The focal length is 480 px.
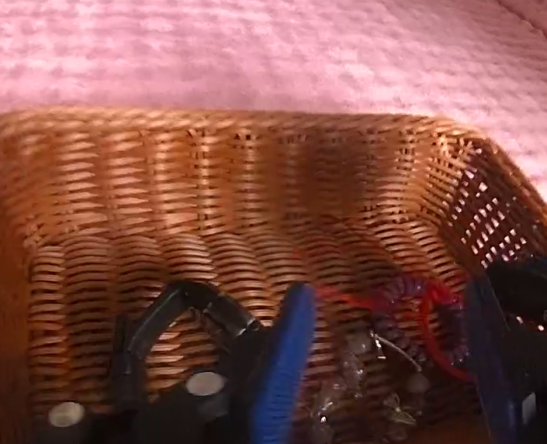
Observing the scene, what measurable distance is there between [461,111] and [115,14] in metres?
0.334

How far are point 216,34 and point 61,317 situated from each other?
29.7 centimetres

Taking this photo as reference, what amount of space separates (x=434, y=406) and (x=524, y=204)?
4.75 inches

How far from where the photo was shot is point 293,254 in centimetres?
24.4

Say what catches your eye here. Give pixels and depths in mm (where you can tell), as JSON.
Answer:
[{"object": "black watch", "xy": [175, 321]}, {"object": "clear bead bracelet", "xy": [354, 359]}, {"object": "wicker basket", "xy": [5, 251], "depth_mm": 192}]

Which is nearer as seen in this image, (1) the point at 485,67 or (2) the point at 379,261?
(2) the point at 379,261

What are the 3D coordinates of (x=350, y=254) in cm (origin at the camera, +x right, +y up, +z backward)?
(4.0, -1.7, -25.1)

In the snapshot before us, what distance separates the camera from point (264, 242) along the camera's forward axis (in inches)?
9.80

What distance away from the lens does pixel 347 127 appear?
0.247 metres

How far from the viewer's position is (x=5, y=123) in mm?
193

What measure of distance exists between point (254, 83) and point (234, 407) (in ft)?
1.021

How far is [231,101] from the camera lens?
33.9 centimetres

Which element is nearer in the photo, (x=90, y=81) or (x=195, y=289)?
(x=195, y=289)

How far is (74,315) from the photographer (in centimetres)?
19.7

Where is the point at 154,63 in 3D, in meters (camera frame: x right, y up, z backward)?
(-0.098, 0.120, -0.354)

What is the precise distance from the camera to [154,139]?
0.729 ft

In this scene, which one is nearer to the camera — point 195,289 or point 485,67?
point 195,289

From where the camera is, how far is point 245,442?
0.080m
